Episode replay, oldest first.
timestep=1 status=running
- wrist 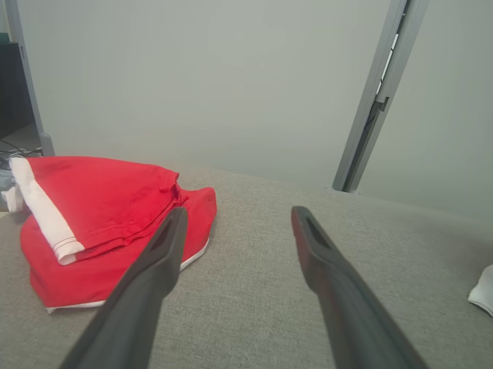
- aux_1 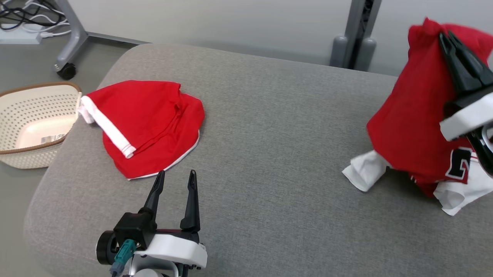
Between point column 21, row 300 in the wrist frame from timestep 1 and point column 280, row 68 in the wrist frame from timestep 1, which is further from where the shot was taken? Point column 280, row 68 in the wrist frame from timestep 1.
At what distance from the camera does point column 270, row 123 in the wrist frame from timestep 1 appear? 68.9 centimeters.
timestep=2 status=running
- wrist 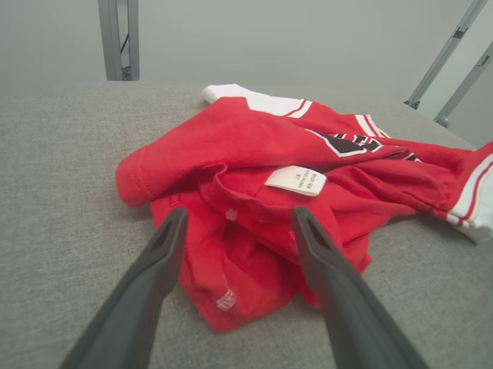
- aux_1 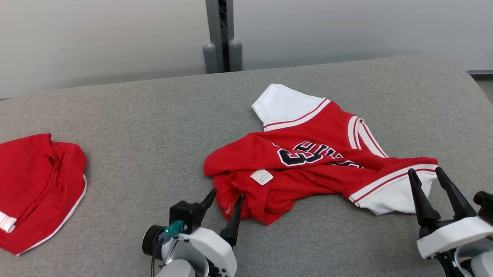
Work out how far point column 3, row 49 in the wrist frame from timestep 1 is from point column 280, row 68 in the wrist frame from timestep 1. 147.1 centimeters.
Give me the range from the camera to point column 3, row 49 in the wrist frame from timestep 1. 121.8 centimeters.
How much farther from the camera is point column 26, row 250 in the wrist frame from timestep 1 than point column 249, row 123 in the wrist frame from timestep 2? 5.0 centimeters.
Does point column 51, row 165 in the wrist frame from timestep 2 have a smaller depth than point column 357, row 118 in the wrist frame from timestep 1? Yes.
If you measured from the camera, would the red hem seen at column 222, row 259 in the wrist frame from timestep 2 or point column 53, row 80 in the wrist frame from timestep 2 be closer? The red hem seen at column 222, row 259 in the wrist frame from timestep 2.
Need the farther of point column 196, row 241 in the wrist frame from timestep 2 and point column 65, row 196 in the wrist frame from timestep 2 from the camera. Point column 65, row 196 in the wrist frame from timestep 2.
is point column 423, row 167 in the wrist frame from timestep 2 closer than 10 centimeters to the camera No.
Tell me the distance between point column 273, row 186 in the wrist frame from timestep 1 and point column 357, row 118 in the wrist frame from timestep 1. 35.3 centimeters.
